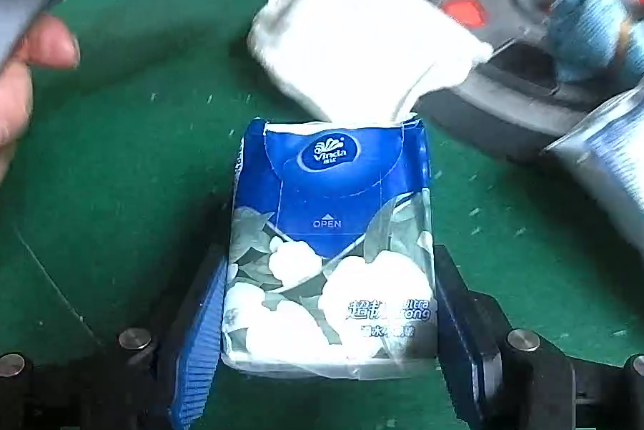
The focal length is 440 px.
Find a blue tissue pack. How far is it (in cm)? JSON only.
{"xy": [329, 291], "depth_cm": 9.7}
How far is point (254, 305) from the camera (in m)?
0.10
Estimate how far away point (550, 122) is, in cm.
15.5
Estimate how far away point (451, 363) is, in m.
0.08
